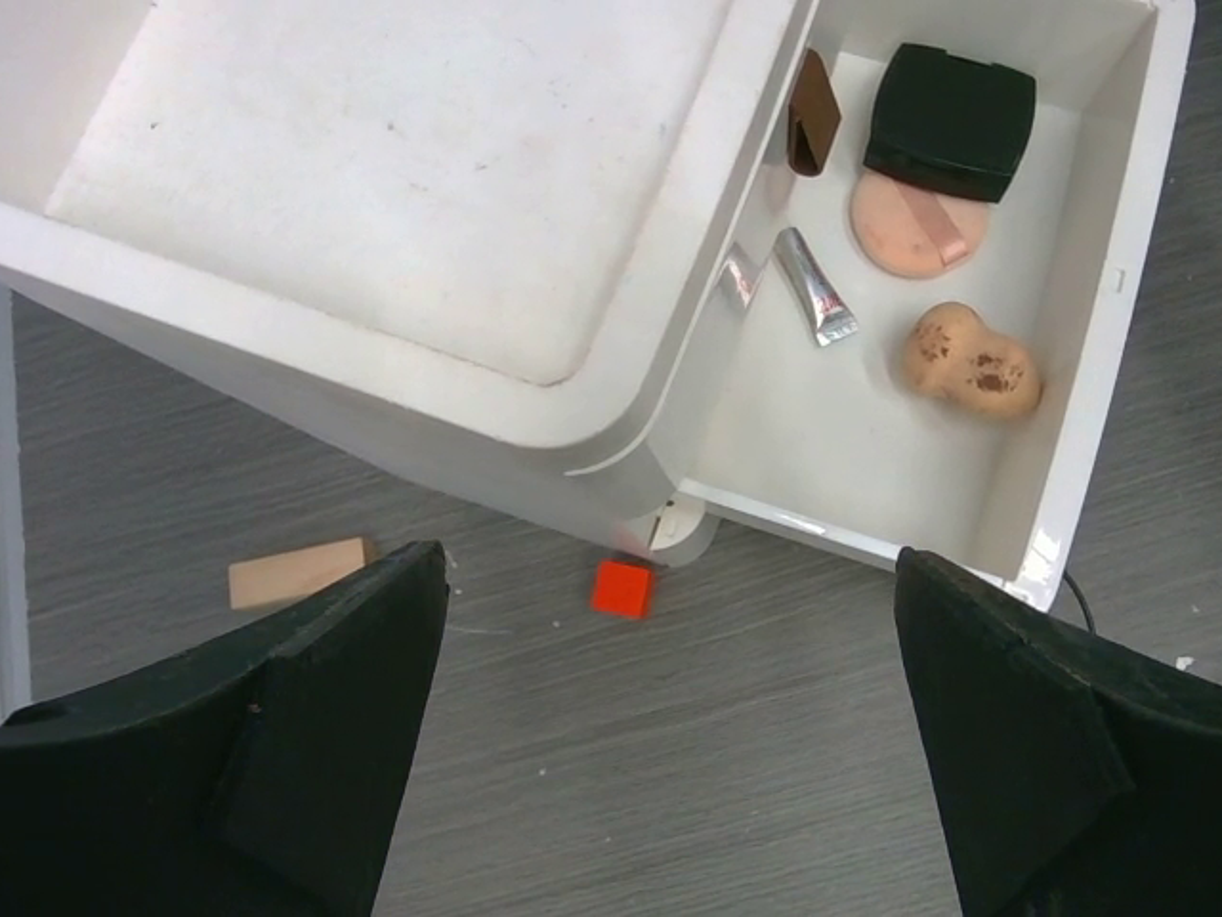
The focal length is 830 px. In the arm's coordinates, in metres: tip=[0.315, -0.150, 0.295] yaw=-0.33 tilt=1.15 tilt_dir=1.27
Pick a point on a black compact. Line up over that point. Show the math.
Black compact: at (953, 106)
Going straight down, the gripper lands at: (720, 651)
Error right in the picture ≈ 0.107 m
Error up in the picture ≈ 0.218 m
Picture right, in the arm's axes = (cos(yaw), sin(yaw)) = (cos(-0.33), sin(-0.33)) = (0.946, -0.324)
Picture up, in the arm's axes = (-sin(yaw), cos(yaw)) = (0.324, 0.946)
Move = error right × picture right + error up × picture up = 0.107 × (0.946, -0.324) + 0.218 × (0.324, 0.946) = (0.172, 0.172) m
Target = tip + move = (0.315, -0.150) + (0.172, 0.172) = (0.487, 0.022) m
Length of the move = √(0.172² + 0.172²) = 0.243 m
Lined up to begin with (within 0.02 m)? 0.243 ≥ 0.02, so no
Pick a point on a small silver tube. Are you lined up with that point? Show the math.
Small silver tube: at (825, 310)
Going straight down, the gripper lands at: (720, 651)
Error right in the picture ≈ 0.051 m
Error up in the picture ≈ 0.138 m
Picture right, in the arm's axes = (cos(yaw), sin(yaw)) = (cos(-0.33), sin(-0.33)) = (0.946, -0.324)
Picture up, in the arm's axes = (-sin(yaw), cos(yaw)) = (0.324, 0.946)
Move = error right × picture right + error up × picture up = 0.051 × (0.946, -0.324) + 0.138 × (0.324, 0.946) = (0.093, 0.114) m
Target = tip + move = (0.315, -0.150) + (0.093, 0.114) = (0.408, -0.036) m
Length of the move = √(0.093² + 0.114²) = 0.147 m
Lined up (within 0.02 m)? 0.147 ≥ 0.02, so no
